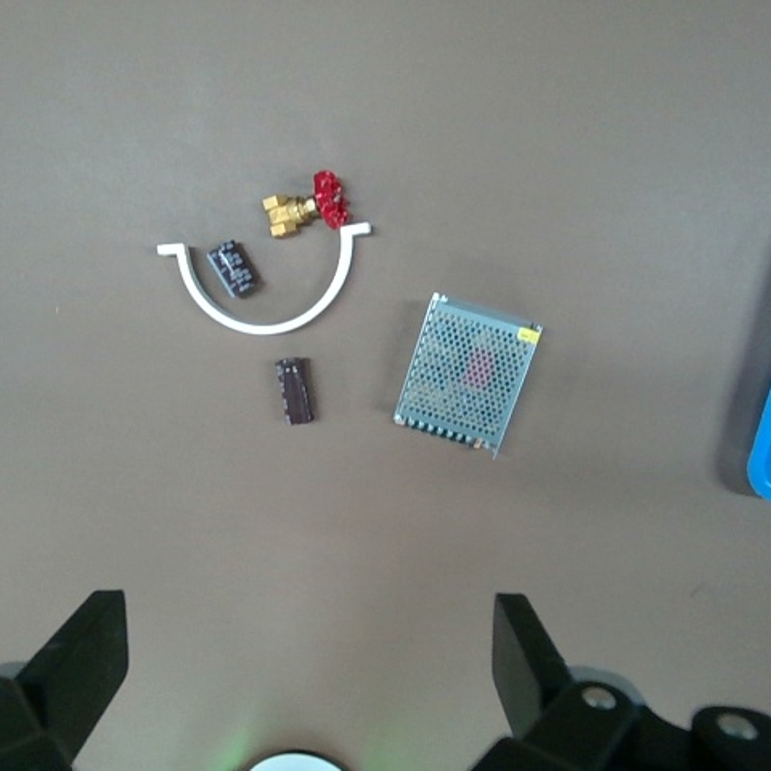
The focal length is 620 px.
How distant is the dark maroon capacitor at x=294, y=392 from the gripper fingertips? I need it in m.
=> 0.439 m
